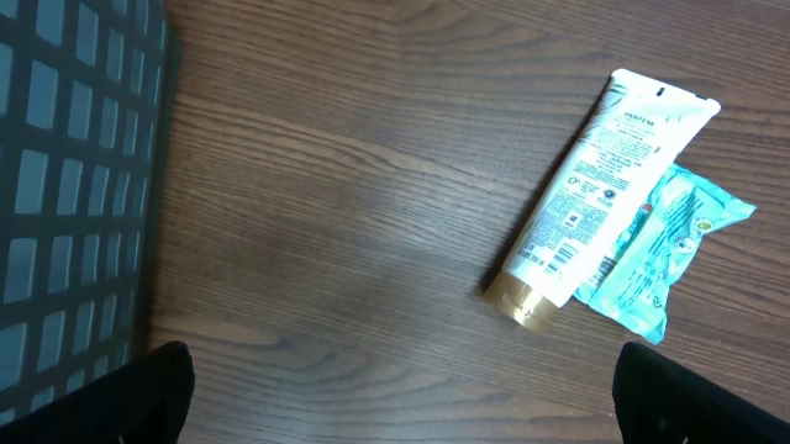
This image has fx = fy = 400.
Input: What's the range from the camera to the gold cap at pixel column 511, row 295, in millimetres?
Output: 277
Input: 10mm: is the gold cap at pixel column 511, row 295 wider than that? Write 1 for yes and 0 for no.
Output: 1
Input: Is the white tube at pixel column 651, row 116 small enough across to fit a 40mm opening? Write 1 for yes and 0 for no.
Output: 0
Input: how long the white tube at pixel column 651, row 116 is, in millimetres?
Output: 208
Input: What depth does the camera see the teal packet at pixel column 689, row 209 at, in millimetres?
Output: 281
Input: What is the real-world size of the gold cap at pixel column 511, row 295 at its longest, in millimetres?
Output: 46
